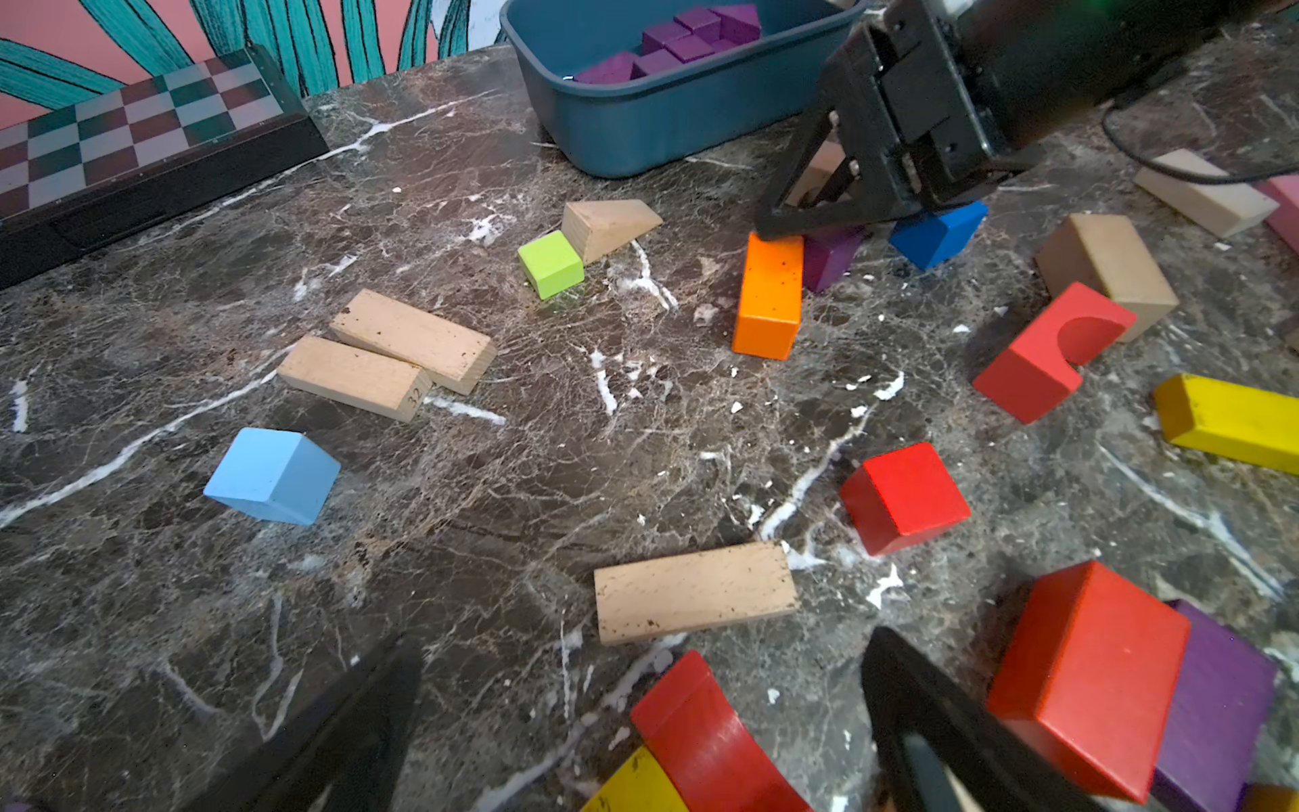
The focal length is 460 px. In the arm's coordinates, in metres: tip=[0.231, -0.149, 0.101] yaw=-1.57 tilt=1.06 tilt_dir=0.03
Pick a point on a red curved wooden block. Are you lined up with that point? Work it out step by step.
Red curved wooden block: pixel (701, 732)
Going straight down, the gripper lands at: (649, 683)
Error right in the image ≈ 0.018 m
Error up in the image ≈ -0.014 m
Image right, in the arm's axes = (cos(yaw), sin(yaw)) = (cos(-1.57), sin(-1.57)) = (0.001, -1.000)
Image up, in the arm's axes = (-sin(yaw), cos(yaw)) = (1.000, 0.001)
Move = error right × image right + error up × image up = 0.018 × (0.001, -1.000) + (-0.014) × (1.000, 0.001) = (-0.014, -0.018) m
Goal = tip + move = (0.231, -0.149) + (-0.014, -0.018) = (0.217, -0.167) m
Length of the move = √((-0.014)² + (-0.018)²) = 0.023 m
Lined up (within 0.02 m)? 0.023 ≥ 0.02, so no
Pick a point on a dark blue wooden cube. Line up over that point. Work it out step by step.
Dark blue wooden cube: pixel (935, 231)
Going straight down, the gripper lands at: (649, 683)
Error right in the image ≈ 0.161 m
Error up in the image ≈ 0.198 m
Image right, in the arm's axes = (cos(yaw), sin(yaw)) = (cos(-1.57), sin(-1.57)) = (0.001, -1.000)
Image up, in the arm's axes = (-sin(yaw), cos(yaw)) = (1.000, 0.001)
Move = error right × image right + error up × image up = 0.161 × (0.001, -1.000) + 0.198 × (1.000, 0.001) = (0.198, -0.161) m
Goal = tip + move = (0.231, -0.149) + (0.198, -0.161) = (0.429, -0.310) m
Length of the move = √(0.198² + (-0.161)²) = 0.255 m
Already lined up (within 0.02 m)? 0.255 ≥ 0.02, so no
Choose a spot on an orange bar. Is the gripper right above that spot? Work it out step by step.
Orange bar: pixel (769, 299)
Going straight down, the gripper lands at: (649, 683)
Error right in the image ≈ 0.062 m
Error up in the image ≈ 0.151 m
Image right, in the arm's axes = (cos(yaw), sin(yaw)) = (cos(-1.57), sin(-1.57)) = (0.001, -1.000)
Image up, in the arm's axes = (-sin(yaw), cos(yaw)) = (1.000, 0.001)
Move = error right × image right + error up × image up = 0.062 × (0.001, -1.000) + 0.151 × (1.000, 0.001) = (0.151, -0.062) m
Goal = tip + move = (0.231, -0.149) + (0.151, -0.062) = (0.382, -0.211) m
Length of the move = √(0.151² + (-0.062)²) = 0.163 m
Lined up (within 0.02 m)? 0.163 ≥ 0.02, so no
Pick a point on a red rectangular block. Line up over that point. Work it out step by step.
Red rectangular block: pixel (1090, 674)
Going straight down, the gripper lands at: (649, 683)
Error right in the image ≈ 0.138 m
Error up in the image ≈ 0.000 m
Image right, in the arm's axes = (cos(yaw), sin(yaw)) = (cos(-1.57), sin(-1.57)) = (0.001, -1.000)
Image up, in the arm's axes = (-sin(yaw), cos(yaw)) = (1.000, 0.001)
Move = error right × image right + error up × image up = 0.138 × (0.001, -1.000) + 0.000 × (1.000, 0.001) = (0.000, -0.138) m
Goal = tip + move = (0.231, -0.149) + (0.000, -0.138) = (0.231, -0.287) m
Length of the move = √(0.000² + (-0.138)²) = 0.138 m
Already lined up (within 0.02 m)? 0.138 ≥ 0.02, so no
